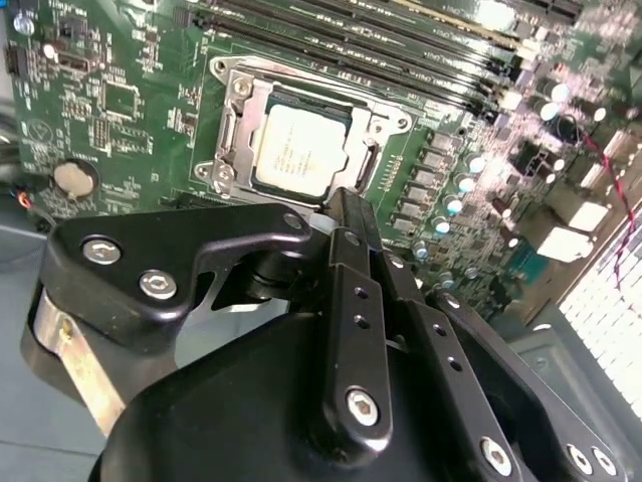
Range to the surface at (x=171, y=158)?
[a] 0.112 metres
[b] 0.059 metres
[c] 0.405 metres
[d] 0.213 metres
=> d
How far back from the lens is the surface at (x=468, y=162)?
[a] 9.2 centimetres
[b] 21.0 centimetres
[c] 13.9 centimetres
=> b
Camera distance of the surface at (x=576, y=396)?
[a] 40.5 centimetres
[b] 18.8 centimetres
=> b
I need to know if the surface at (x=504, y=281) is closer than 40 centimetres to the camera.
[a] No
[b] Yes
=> b
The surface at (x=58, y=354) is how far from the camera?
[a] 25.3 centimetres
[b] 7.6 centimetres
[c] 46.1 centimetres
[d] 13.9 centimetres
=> b
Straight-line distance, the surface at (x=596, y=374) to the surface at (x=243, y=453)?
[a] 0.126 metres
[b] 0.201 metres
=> b
